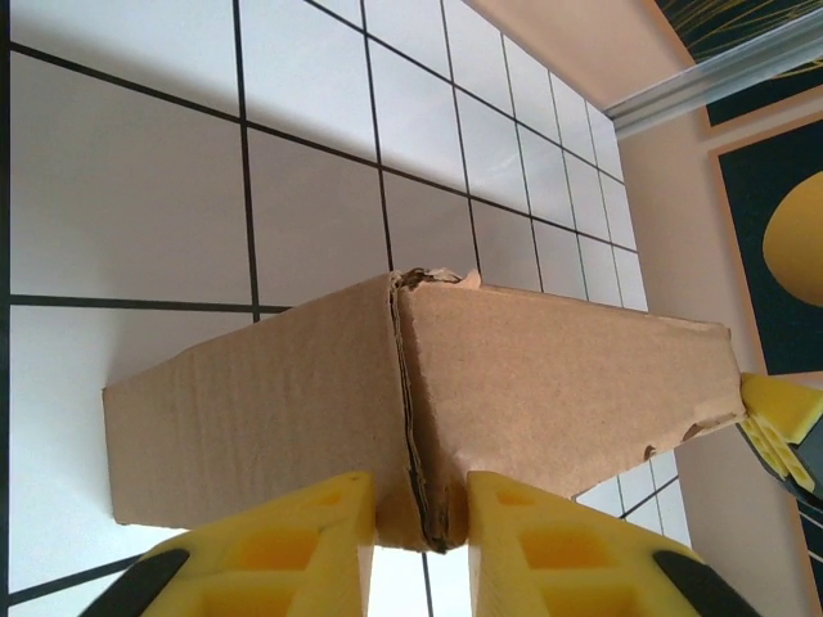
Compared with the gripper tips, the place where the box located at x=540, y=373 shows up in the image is higher.
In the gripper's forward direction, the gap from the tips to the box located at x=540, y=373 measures 4 centimeters.
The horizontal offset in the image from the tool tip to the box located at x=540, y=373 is 3 centimeters to the right.
